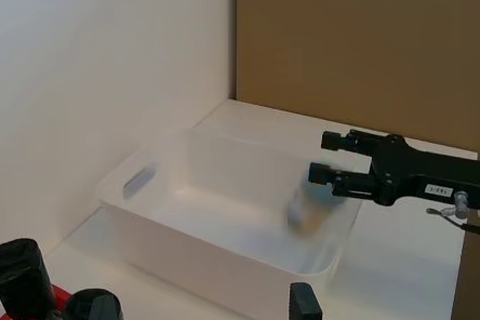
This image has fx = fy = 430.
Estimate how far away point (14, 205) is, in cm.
53.4
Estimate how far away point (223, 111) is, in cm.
92.9
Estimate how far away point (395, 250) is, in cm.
58.2
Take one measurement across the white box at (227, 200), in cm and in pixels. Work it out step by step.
Actual span ~ 22.0 cm
Endpoints: (189, 290), (253, 143)
Span in the image = sqrt((253 - 189)**2 + (290 - 143)**2) = 160 px
